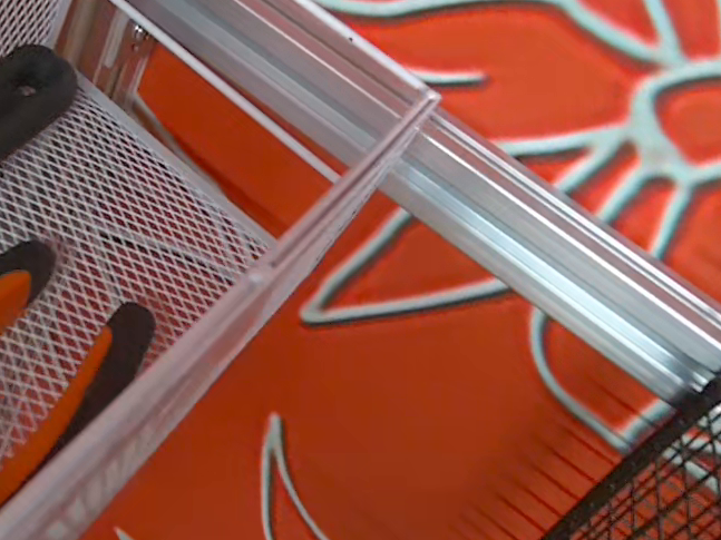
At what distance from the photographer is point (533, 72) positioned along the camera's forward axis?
11.30 inches

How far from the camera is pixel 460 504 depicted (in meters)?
0.382

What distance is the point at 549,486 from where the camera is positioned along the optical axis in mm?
359

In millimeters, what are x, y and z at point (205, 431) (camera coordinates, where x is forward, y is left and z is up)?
(424, 89, -84)

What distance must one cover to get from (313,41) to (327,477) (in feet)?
0.718

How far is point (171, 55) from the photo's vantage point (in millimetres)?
330

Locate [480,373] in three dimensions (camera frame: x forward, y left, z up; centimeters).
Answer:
(34.7, -5.2, -4.2)

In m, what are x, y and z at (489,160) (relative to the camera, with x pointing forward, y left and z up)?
(0.297, -0.049, 0.041)

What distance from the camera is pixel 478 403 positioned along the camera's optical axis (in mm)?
355

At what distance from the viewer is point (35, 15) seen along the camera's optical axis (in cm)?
25.8

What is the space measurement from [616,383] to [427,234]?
3.75 inches

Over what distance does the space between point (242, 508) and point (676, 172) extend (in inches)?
11.35

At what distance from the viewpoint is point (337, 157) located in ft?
0.969

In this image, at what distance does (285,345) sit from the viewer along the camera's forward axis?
1.246 feet

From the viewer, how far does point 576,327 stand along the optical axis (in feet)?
0.967
